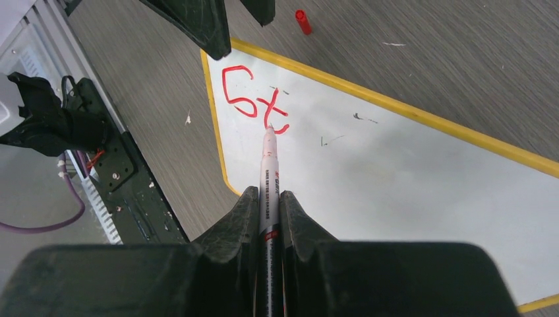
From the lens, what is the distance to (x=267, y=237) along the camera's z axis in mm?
116

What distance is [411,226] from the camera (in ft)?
0.75

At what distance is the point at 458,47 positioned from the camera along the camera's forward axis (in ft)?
1.02

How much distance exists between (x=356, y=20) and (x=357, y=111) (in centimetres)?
22.3

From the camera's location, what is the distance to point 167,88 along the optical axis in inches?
17.22

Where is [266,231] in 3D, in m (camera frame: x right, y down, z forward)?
(-0.004, 0.029, 0.119)

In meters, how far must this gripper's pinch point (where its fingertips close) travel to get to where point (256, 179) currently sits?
0.15

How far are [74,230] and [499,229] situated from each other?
58.6cm

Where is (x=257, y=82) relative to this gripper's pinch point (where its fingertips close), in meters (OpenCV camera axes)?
(-0.011, -0.077, 0.061)

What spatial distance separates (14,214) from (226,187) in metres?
0.46

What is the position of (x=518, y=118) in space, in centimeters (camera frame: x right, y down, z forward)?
(25.1, -4.5, 29.1)

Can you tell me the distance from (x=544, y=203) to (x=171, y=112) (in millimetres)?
427

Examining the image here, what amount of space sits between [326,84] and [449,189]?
106 millimetres

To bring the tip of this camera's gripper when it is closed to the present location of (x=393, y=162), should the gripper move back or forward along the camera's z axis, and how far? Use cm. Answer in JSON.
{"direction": "forward", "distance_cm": 4.4}

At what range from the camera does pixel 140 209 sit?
44.5 centimetres

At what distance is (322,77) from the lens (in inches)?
7.01

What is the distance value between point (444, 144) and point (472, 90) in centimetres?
19.3

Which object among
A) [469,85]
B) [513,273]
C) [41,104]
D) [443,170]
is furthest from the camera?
[41,104]

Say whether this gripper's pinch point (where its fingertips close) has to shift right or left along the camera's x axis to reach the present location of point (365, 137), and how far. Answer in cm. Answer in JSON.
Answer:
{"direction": "right", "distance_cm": 6.4}

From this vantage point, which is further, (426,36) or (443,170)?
(426,36)

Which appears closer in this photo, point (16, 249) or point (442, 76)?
point (442, 76)

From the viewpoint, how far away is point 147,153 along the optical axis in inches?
17.58

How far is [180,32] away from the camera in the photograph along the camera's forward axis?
0.43 metres

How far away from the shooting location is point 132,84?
46.1 centimetres

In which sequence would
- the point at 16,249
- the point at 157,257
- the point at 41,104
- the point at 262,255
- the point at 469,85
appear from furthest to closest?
the point at 16,249
the point at 41,104
the point at 469,85
the point at 262,255
the point at 157,257

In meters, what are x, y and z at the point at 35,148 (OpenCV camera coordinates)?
(-0.311, -0.018, 0.364)
